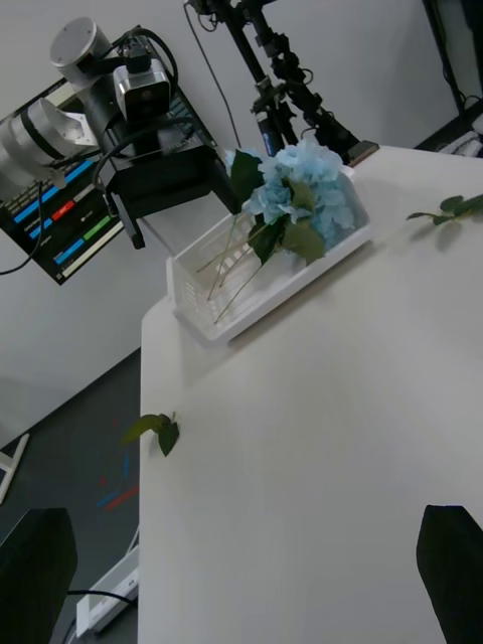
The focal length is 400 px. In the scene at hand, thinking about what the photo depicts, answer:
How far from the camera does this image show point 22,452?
2.86 m

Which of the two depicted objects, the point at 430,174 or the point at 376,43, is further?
the point at 376,43

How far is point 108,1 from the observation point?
1.84m

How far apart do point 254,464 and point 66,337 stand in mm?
2470

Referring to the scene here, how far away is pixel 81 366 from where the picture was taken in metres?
2.80

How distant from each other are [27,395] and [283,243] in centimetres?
274.1

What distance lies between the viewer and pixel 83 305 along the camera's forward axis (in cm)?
255.4

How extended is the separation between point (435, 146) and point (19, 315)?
2.85 m

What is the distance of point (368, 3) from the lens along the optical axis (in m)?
2.04

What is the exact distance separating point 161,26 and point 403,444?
2.28m

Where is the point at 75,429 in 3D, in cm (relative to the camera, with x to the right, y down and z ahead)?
(-105.3, 69.5, 258.7)

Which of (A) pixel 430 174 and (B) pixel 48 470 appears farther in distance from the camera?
(B) pixel 48 470

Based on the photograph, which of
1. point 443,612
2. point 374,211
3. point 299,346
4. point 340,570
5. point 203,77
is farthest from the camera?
point 203,77

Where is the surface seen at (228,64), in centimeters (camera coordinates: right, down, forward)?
(-3.9, -136.4, 206.5)

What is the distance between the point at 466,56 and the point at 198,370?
263.7 centimetres

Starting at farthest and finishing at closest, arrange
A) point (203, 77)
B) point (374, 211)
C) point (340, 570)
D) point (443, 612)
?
point (203, 77), point (374, 211), point (340, 570), point (443, 612)

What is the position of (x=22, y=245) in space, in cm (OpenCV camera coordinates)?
(-93.9, -34.5, 172.6)

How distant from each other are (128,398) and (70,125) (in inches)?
83.93

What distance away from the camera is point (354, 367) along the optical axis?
0.49 m

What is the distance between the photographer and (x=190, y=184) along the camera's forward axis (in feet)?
1.33

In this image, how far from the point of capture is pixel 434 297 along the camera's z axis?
0.49 meters

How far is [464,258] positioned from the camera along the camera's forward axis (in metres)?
0.50

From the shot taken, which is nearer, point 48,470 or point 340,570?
point 340,570
